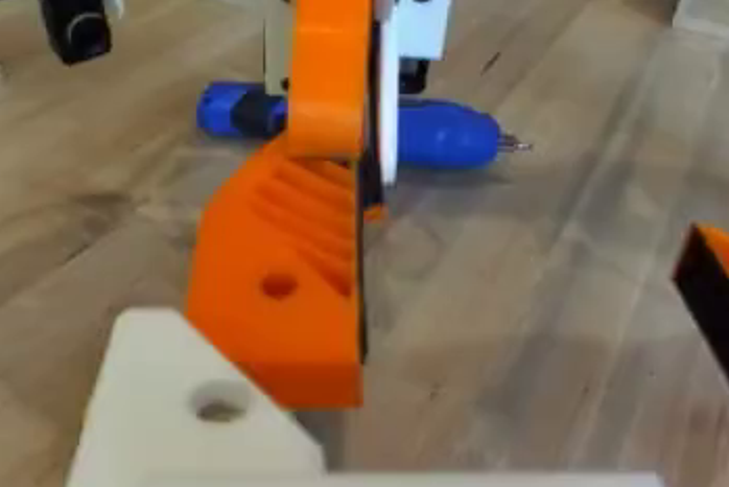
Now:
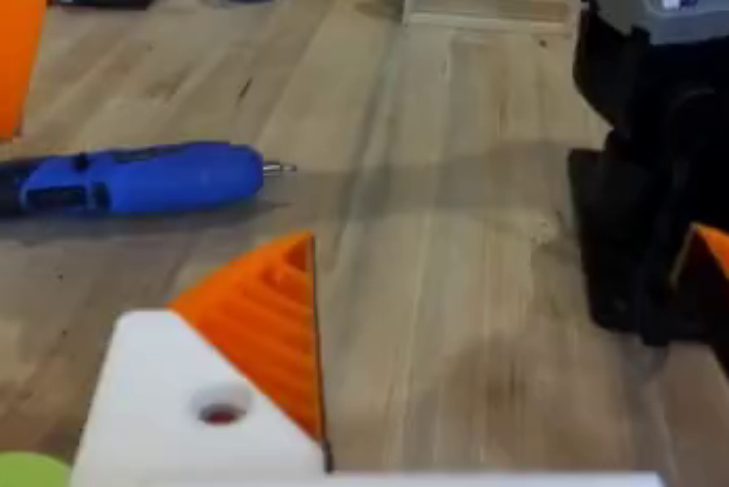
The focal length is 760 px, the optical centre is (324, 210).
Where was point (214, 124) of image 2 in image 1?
[455, 89]
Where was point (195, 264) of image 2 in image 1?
[413, 217]
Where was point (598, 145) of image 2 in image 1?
out of view
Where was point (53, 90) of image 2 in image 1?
hidden
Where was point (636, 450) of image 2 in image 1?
out of view
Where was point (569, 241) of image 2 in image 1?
out of view
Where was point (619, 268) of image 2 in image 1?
out of view
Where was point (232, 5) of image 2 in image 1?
out of view
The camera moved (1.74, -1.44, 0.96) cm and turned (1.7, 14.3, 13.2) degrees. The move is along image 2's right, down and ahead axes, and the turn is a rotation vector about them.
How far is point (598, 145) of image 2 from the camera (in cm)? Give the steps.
In image 1: out of view, so can't triangulate
Depth by eye ≈ 61.4 cm
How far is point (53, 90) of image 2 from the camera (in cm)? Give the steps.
In image 1: hidden, so can't triangulate
Depth by eye ≈ 66.4 cm
